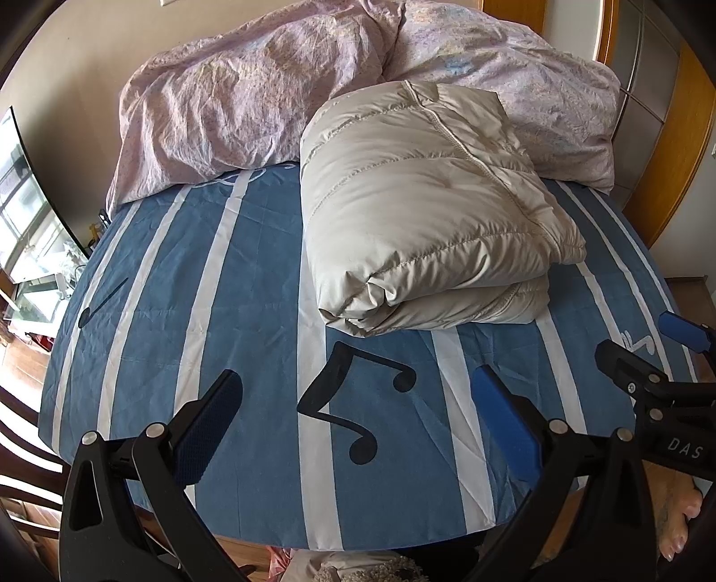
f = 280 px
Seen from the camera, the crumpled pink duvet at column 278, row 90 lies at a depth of 34.0 cm.
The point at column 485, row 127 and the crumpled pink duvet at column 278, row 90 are 31.6 cm apart.
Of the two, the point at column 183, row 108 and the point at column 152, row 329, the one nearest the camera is the point at column 152, row 329.
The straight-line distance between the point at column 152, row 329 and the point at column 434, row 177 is 34.1 cm.
